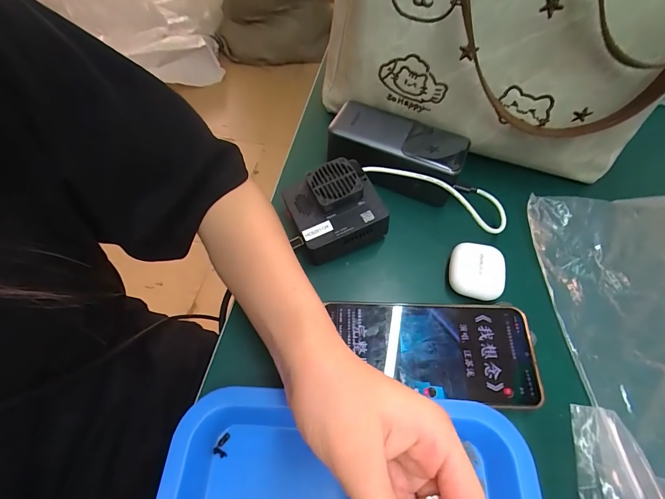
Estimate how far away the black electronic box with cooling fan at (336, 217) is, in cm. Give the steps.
Opposite edges: (291, 242), (380, 198)
True span parallel to the image plane ≈ 8.8 cm
Span in pixels = sqrt((380 - 291)^2 + (242 - 198)^2) = 99 px
Focal length ≈ 340 px
Depth = focal length * true span / span in pixels = 340 * 8.8 / 99 = 30.2 cm
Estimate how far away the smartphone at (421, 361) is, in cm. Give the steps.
Opposite edges: (342, 338), (532, 343)
True span parallel to the image plane ≈ 14.5 cm
Span in pixels = sqrt((532 - 342)^2 + (343 - 338)^2) = 190 px
Depth = focal length * true span / span in pixels = 340 * 14.5 / 190 = 25.9 cm
